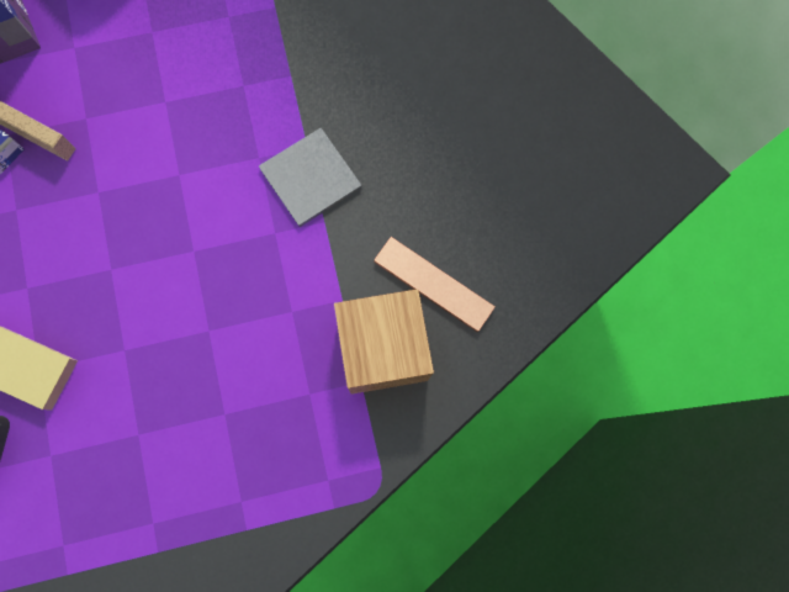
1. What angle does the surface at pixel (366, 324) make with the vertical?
approx. 90°
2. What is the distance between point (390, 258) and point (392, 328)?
approx. 0.067 m
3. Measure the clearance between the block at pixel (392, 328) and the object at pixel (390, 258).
approx. 0.009 m
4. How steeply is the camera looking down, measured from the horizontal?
approx. 78°
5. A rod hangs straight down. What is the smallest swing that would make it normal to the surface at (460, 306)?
approx. 0°
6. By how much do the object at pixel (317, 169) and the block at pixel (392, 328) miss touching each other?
approx. 0.064 m
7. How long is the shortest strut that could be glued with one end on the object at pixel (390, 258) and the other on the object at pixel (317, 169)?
approx. 0.039 m
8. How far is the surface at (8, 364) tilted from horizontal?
approx. 0°
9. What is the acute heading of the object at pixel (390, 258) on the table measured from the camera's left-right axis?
approx. 35°
